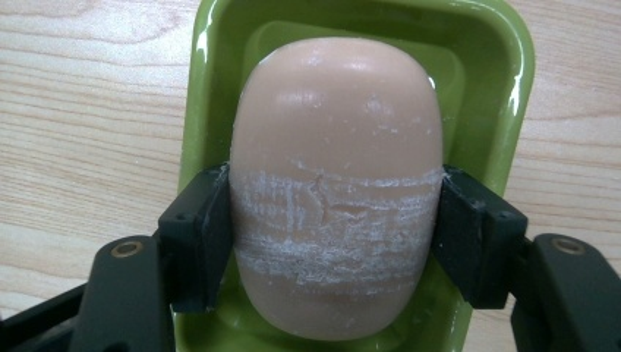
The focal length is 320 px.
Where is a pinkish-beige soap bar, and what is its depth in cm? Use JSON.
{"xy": [337, 148], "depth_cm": 7.2}
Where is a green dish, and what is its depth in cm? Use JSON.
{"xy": [465, 37], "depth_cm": 10.2}
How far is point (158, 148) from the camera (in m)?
0.125
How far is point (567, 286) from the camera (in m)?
0.055
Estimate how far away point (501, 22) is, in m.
0.093
